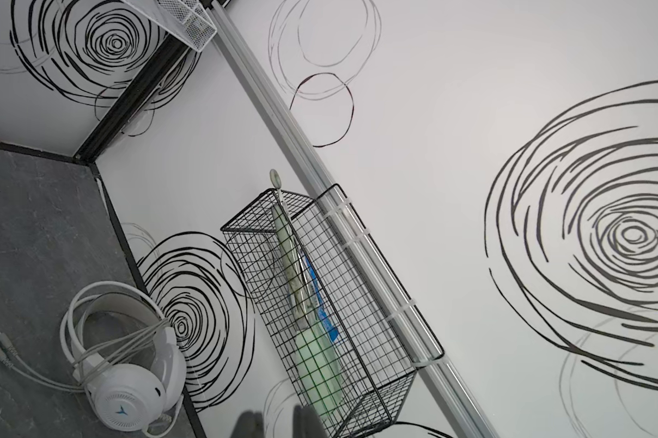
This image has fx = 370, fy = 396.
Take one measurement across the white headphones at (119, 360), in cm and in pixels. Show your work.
Actual span ≈ 15.6 cm
Edge pixels: (81, 384), (172, 329)
Span in pixels = sqrt((172 - 81)^2 + (384 - 329)^2) = 106 px
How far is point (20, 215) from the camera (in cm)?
60.8
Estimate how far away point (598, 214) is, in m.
0.427
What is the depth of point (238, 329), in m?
0.670
